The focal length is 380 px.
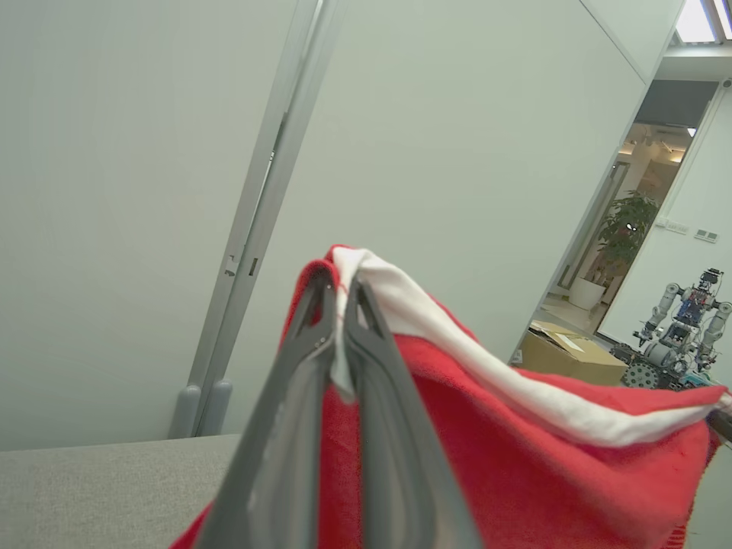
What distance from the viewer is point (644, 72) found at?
0.826 meters

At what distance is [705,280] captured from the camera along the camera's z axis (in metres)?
2.203

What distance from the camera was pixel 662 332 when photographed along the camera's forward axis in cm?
229.6

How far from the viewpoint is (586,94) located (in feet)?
2.413

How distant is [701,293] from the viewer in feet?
7.135

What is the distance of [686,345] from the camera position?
84.97 inches

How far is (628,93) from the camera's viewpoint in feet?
2.690

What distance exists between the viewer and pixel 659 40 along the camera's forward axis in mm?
808
